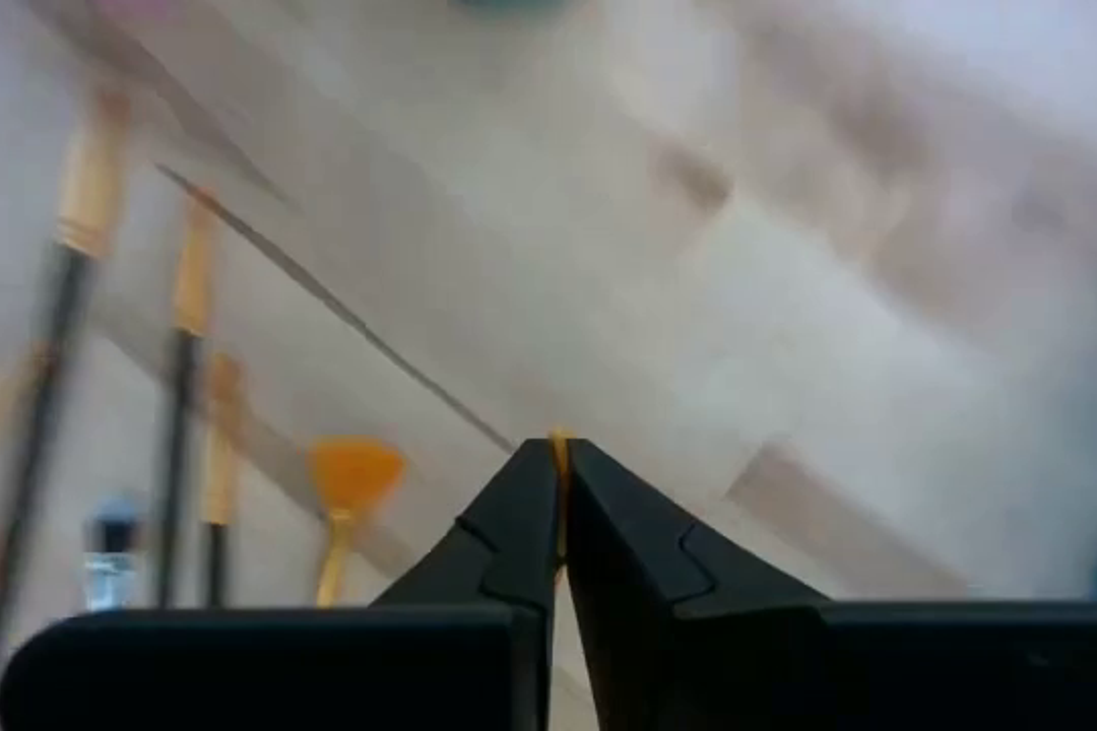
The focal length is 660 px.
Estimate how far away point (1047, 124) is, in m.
0.160
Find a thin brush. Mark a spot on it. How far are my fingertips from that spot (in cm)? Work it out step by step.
Where the fingertips would meet: pixel (572, 472), depth ≈ 10.9 cm
Thin brush: pixel (94, 175), depth ≈ 17.7 cm
Ahead = object depth - fingertip depth = 17.7 - 10.9 = 6.8 cm
Right of the fingertips ≈ -12.2 cm
Down from the fingertips ≈ -6.8 cm
Total distance = sqrt(ahead^2 + right^2 + down^2) = sqrt(6.8^2 + (-12.2)^2 + (-6.8)^2) = 15.5 cm
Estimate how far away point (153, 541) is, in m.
0.168
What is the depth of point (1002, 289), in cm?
15.7
